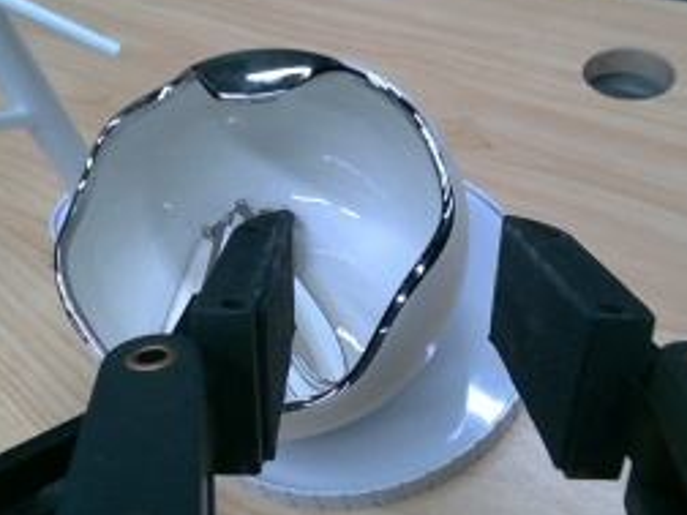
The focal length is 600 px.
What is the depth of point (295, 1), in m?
0.449
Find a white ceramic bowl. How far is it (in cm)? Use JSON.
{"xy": [279, 129], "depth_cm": 23.7}
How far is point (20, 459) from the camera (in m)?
0.066
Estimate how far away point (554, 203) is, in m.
0.288
